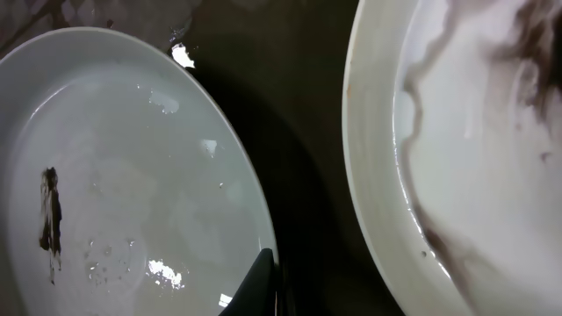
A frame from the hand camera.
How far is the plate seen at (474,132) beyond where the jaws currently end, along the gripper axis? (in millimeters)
5 mm
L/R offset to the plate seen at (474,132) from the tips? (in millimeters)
56 mm right
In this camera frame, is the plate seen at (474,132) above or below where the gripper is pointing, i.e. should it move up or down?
up
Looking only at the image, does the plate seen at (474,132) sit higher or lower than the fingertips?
higher
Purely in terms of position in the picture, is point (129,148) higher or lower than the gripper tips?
higher
